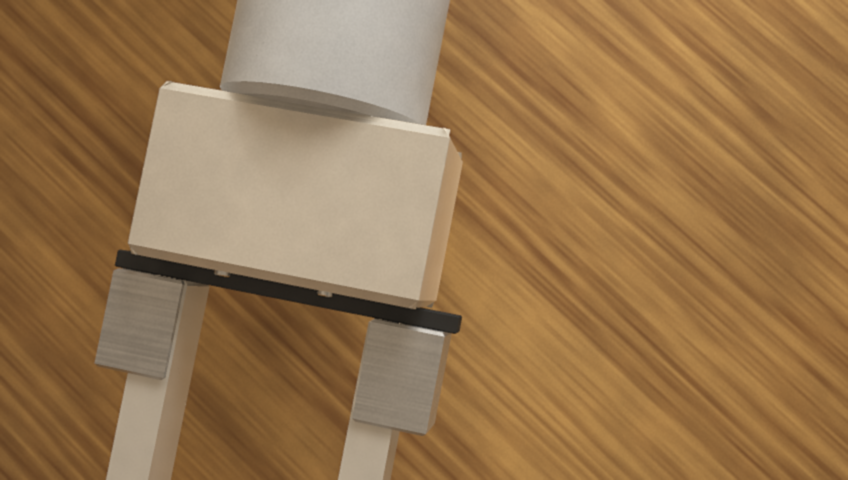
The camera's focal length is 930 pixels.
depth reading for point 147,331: 304 mm.
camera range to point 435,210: 282 mm.
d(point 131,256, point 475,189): 197 mm.
